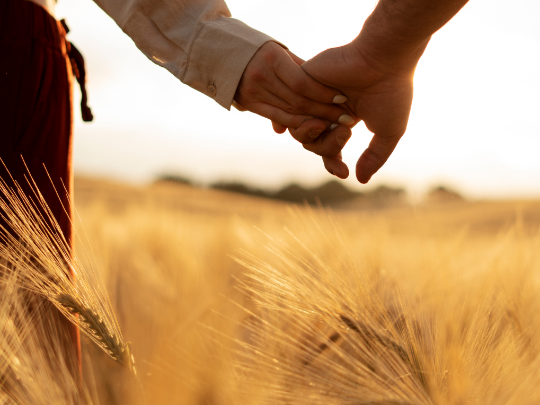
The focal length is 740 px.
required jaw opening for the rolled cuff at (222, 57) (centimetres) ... 8.9
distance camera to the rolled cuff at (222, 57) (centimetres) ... 81.1
